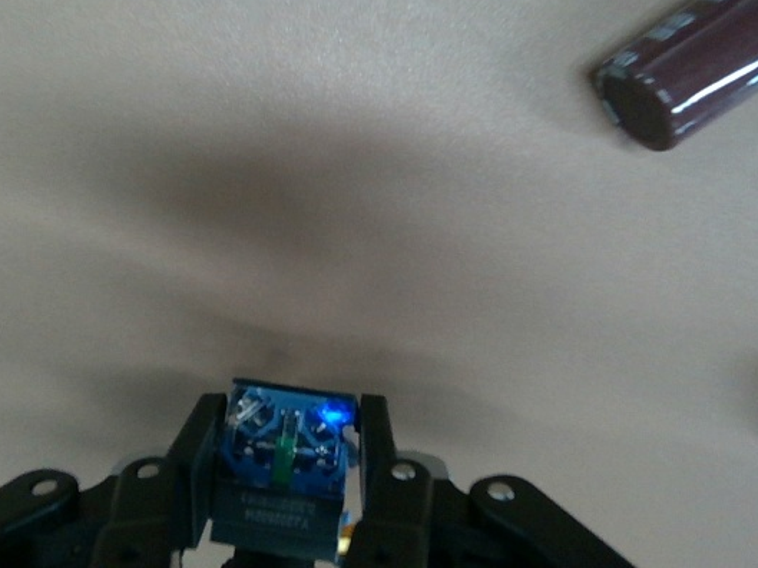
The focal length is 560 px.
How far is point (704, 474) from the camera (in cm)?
19.2
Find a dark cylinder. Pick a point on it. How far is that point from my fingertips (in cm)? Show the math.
Where the fingertips would meet: at (295, 428), depth ≈ 16.4 cm
Dark cylinder: at (701, 73), depth ≈ 13.6 cm
Forward = object depth - fingertip depth = 13.6 - 16.4 = -2.8 cm
Right of the fingertips ≈ 10.2 cm
Down from the fingertips ≈ -9.8 cm
Distance = √(forward² + right² + down²) = √((-2.8)² + 10.2² + (-9.8)²) = 14.4 cm
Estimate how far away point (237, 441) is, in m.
0.141
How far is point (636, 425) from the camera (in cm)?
18.7
